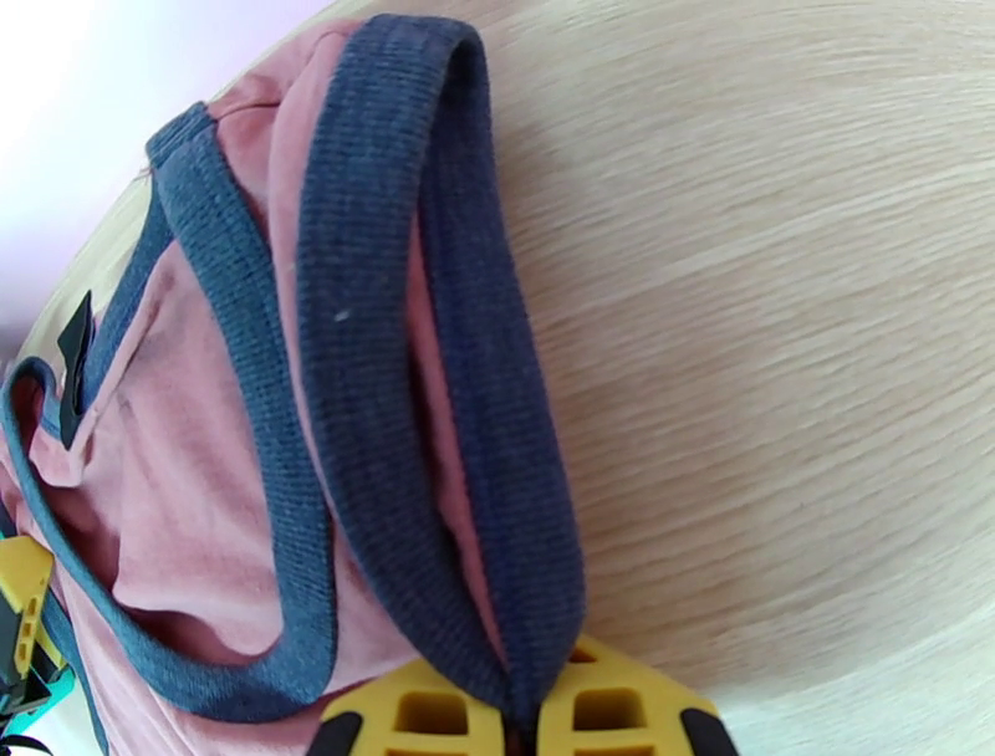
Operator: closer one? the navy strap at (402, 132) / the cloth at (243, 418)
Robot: The navy strap
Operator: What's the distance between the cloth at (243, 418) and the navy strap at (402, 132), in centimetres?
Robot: 6.3 cm
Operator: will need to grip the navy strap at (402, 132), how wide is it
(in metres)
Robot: 0.033 m
